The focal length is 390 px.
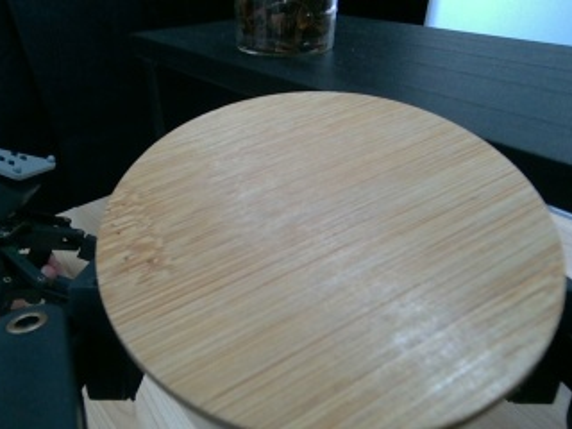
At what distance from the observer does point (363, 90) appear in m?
0.18

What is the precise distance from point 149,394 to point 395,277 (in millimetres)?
275

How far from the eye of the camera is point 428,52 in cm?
24.8

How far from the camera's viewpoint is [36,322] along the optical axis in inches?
2.78

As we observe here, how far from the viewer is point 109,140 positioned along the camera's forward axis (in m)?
1.22

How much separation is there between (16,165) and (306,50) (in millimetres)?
222

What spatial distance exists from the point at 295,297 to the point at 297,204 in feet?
0.07

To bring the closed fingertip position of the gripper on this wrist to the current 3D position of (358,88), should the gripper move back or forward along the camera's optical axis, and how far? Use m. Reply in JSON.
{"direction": "forward", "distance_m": 0.071}

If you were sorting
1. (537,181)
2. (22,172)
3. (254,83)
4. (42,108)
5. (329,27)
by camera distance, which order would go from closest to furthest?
(537,181)
(254,83)
(329,27)
(22,172)
(42,108)

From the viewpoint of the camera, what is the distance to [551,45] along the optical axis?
0.874 ft

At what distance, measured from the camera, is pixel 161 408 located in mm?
274

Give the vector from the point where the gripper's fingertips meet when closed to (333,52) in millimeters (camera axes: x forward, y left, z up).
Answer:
(130, -26, 107)

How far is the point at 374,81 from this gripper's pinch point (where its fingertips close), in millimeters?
115

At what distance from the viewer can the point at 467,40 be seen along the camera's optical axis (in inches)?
11.04

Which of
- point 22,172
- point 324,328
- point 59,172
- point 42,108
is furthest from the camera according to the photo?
point 59,172

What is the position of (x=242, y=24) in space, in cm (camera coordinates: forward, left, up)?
(23.7, 2.7, 11.7)

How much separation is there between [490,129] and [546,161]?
2.4 centimetres

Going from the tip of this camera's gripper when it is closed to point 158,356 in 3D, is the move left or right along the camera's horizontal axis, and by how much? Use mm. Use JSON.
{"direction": "left", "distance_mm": 23}

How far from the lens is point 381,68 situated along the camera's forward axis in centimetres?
21.2

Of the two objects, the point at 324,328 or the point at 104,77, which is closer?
the point at 324,328

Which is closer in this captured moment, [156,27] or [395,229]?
[395,229]

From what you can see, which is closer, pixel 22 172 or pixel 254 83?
pixel 254 83

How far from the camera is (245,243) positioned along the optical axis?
73 mm

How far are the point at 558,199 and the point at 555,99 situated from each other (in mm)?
71

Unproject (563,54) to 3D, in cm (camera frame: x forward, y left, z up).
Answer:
(24.7, -17.2, 9.9)

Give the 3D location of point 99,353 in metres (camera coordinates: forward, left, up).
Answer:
(0.079, 0.039, -0.029)
